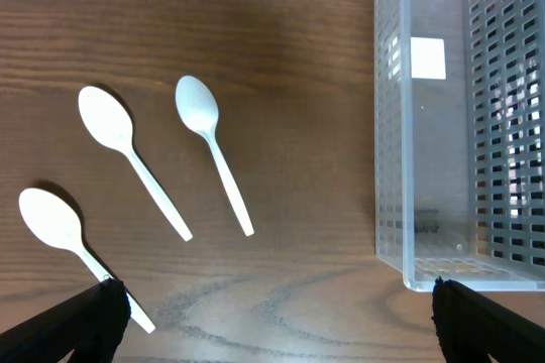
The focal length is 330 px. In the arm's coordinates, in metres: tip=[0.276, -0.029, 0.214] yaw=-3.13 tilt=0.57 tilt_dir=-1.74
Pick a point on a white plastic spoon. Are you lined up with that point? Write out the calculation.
White plastic spoon: at (50, 218)
Going straight down, the gripper lands at: (248, 240)
Offset right in the picture ≈ -0.178 m
Offset up in the picture ≈ 0.019 m
Picture right, in the arm's axes = (cos(yaw), sin(yaw)) = (cos(-3.13), sin(-3.13)) = (-1.000, -0.012)
Picture up, in the arm's axes = (-sin(yaw), cos(yaw)) = (0.012, -1.000)
Move = offset right × picture right + offset up × picture up = -0.178 × (-1.000, -0.012) + 0.019 × (0.012, -1.000) = (0.178, -0.017) m
New position = tip + move = (0.276, -0.029) + (0.178, -0.017) = (0.454, -0.046) m
Length of the move = √(0.178² + (-0.017)²) = 0.179 m
Lined up (within 0.02 m)? 0.179 ≥ 0.02, so no
